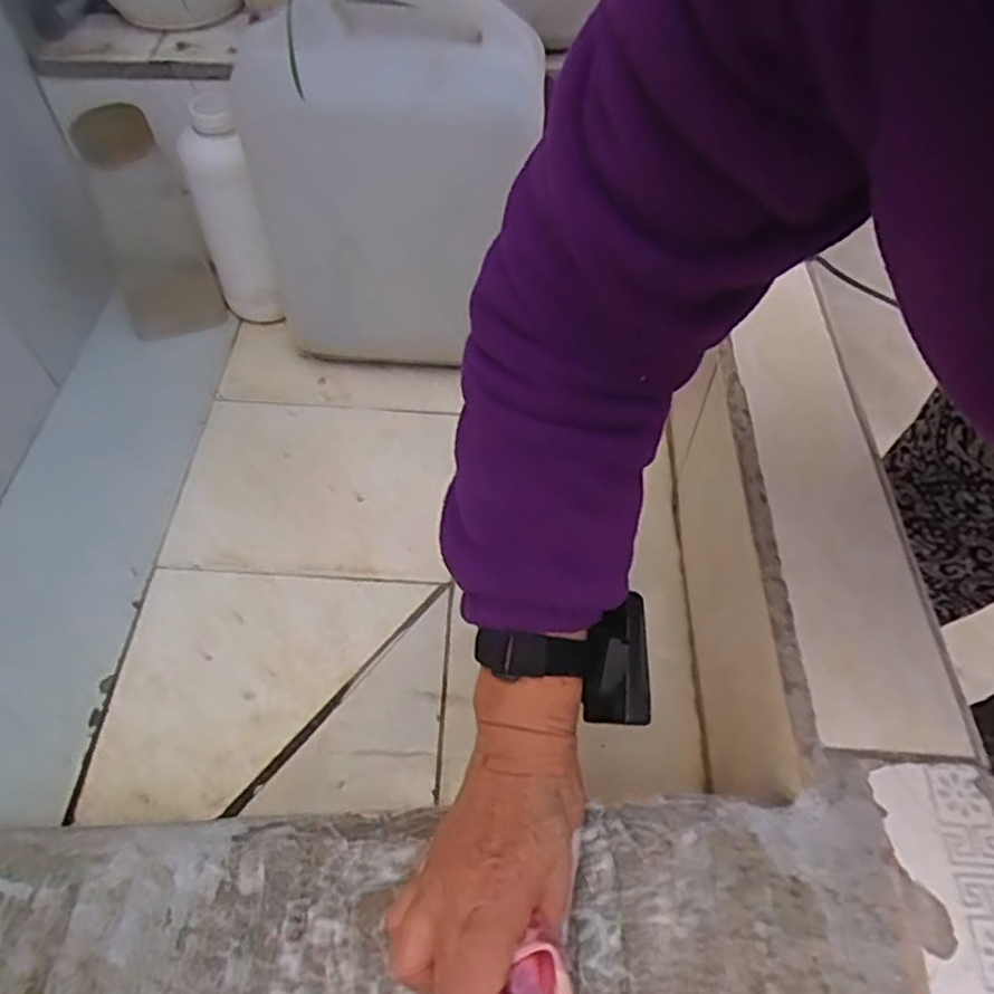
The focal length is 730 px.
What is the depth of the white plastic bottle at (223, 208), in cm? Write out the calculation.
Endpoints: (192, 96), (261, 324)
Physical size ~ 23.7 cm
Size in pixels = sqrt((261 - 192)**2 + (324 - 96)**2) = 238 px
Depth = focal length * physical size / size in pixels = 730 * 23.7 / 238 = 72.7 cm
